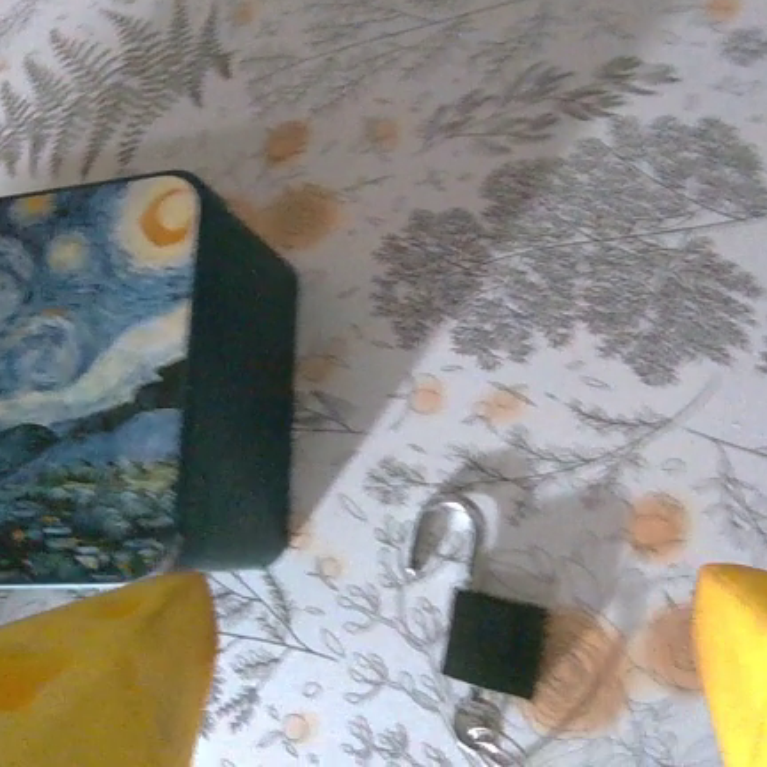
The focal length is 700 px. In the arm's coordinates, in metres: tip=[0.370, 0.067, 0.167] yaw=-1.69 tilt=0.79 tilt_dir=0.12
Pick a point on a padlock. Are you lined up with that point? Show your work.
Padlock: pixel (494, 640)
Going straight down, the gripper lands at: (557, 581)
Offset right in the image ≈ -0.021 m
Offset up in the image ≈ -0.017 m
Image right, in the arm's axes = (cos(yaw), sin(yaw)) = (cos(-1.69), sin(-1.69)) = (-0.119, -0.993)
Image up, in the arm's axes = (-sin(yaw), cos(yaw)) = (0.993, -0.119)
Move = offset right · image right + offset up · image up = -0.021 · (-0.119, -0.993) + (-0.017) · (0.993, -0.119) = (-0.014, 0.023) m
Target = tip + move = (0.370, 0.067) + (-0.014, 0.023) = (0.356, 0.090) m
Distance to move = √((-0.014)² + 0.023²) = 0.027 m
Lined up (within 0.02 m)? 0.027 ≥ 0.02, so no
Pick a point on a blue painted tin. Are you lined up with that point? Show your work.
Blue painted tin: pixel (41, 384)
Going straight down, the gripper lands at: (557, 581)
Offset right in the image ≈ -0.147 m
Offset up in the image ≈ 0.062 m
Image right, in the arm's axes = (cos(yaw), sin(yaw)) = (cos(-1.69), sin(-1.69)) = (-0.119, -0.993)
Image up, in the arm's axes = (-sin(yaw), cos(yaw)) = (0.993, -0.119)
Move = offset right · image right + offset up · image up = -0.147 · (-0.119, -0.993) + 0.062 · (0.993, -0.119) = (0.079, 0.139) m
Target = tip + move = (0.370, 0.067) + (0.079, 0.139) = (0.449, 0.206) m
Distance to move = √(0.079² + 0.139²) = 0.160 m
Lined up (within 0.02 m)? 0.160 ≥ 0.02, so no
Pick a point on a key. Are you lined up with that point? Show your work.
Key: pixel (480, 730)
Going straight down, the gripper lands at: (557, 581)
Offset right in the image ≈ -0.029 m
Offset up in the image ≈ -0.046 m
Image right, in the arm's axes = (cos(yaw), sin(yaw)) = (cos(-1.69), sin(-1.69)) = (-0.119, -0.993)
Image up, in the arm's axes = (-sin(yaw), cos(yaw)) = (0.993, -0.119)
Move = offset right · image right + offset up · image up = -0.029 · (-0.119, -0.993) + (-0.046) · (0.993, -0.119) = (-0.042, 0.034) m
Target = tip + move = (0.370, 0.067) + (-0.042, 0.034) = (0.328, 0.101) m
Distance to move = √((-0.042)² + 0.034²) = 0.054 m
Lined up (within 0.02 m)? 0.054 ≥ 0.02, so no
